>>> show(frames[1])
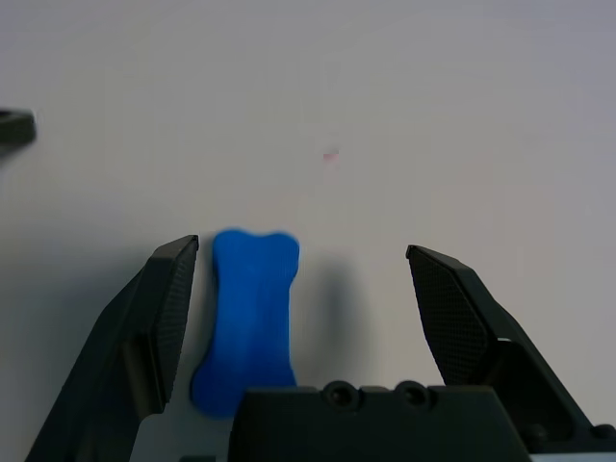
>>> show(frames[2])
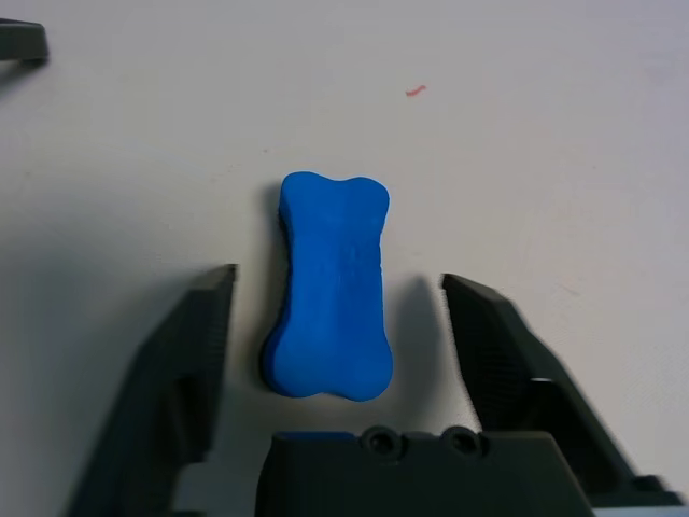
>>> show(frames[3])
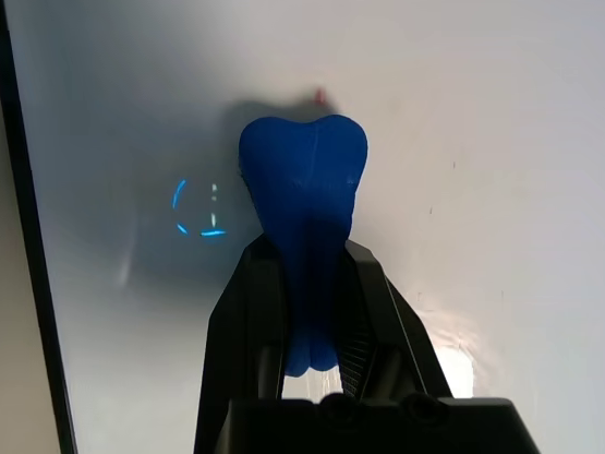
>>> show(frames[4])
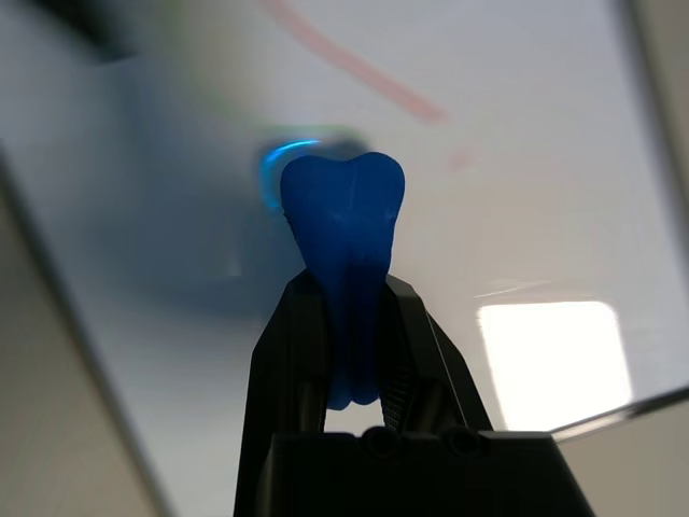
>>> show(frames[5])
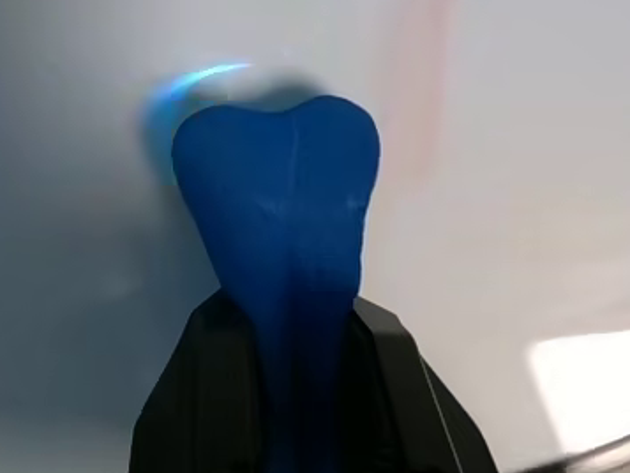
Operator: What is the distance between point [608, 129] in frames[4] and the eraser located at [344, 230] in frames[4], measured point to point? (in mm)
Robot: 119mm.
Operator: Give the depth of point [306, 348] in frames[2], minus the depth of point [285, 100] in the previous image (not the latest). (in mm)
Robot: -26mm.
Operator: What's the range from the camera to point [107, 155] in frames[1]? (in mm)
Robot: 163mm.
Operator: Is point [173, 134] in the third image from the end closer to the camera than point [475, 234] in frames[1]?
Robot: Yep.
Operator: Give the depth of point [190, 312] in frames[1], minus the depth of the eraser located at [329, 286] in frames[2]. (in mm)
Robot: 23mm.
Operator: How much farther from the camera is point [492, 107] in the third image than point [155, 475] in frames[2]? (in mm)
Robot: 65mm.
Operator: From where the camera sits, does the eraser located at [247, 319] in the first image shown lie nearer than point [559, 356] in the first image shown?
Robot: Yep.
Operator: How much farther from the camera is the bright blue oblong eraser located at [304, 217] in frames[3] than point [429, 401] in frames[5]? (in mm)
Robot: 21mm.
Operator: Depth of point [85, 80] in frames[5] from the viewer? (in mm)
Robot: 141mm.
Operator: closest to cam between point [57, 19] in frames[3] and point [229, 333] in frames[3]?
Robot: Point [229, 333] in frames[3].
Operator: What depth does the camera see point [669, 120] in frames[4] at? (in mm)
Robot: 161mm.
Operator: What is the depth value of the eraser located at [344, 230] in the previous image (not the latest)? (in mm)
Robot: 118mm.
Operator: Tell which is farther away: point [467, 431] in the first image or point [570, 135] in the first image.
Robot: Point [570, 135] in the first image.
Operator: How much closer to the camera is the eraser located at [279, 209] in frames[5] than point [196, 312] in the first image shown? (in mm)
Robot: 37mm.
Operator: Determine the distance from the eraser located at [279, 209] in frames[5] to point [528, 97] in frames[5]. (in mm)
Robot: 70mm.
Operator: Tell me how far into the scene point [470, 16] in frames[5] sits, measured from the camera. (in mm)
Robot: 150mm.
